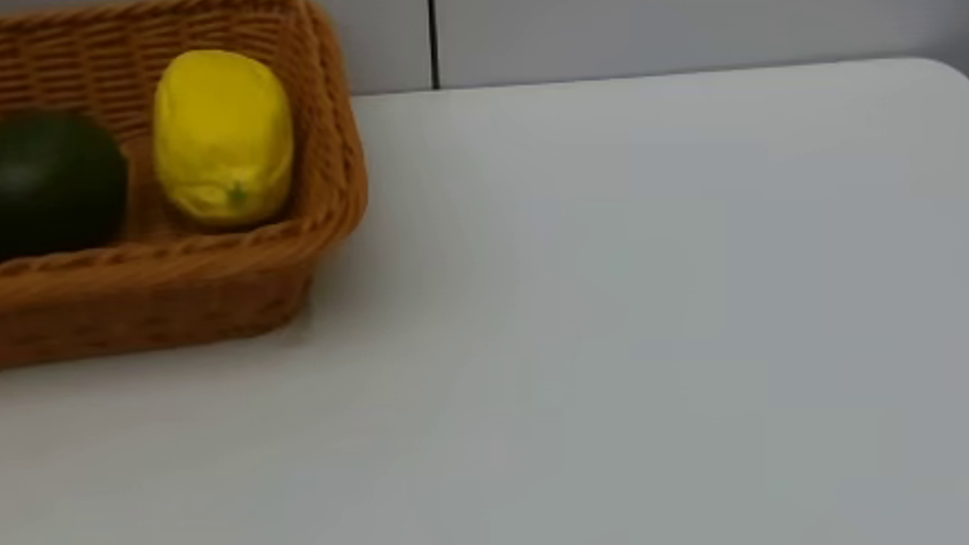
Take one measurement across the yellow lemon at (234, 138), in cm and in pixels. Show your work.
Physical size ≈ 5.6 cm
Opposite edges: (155, 138), (292, 138)
Apparent size = 292 - 155 = 137 px
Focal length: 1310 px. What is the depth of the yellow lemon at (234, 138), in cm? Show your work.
Distance from the camera = focal length · physical size / apparent size = 1310 · 5.6 / 137 = 53.5 cm
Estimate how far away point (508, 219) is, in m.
0.611
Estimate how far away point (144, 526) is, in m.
0.490
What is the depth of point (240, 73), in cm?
56.1
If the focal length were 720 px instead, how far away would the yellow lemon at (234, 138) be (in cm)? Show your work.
Distance from the camera = focal length · physical size / apparent size = 720 · 5.6 / 137 = 29.4 cm
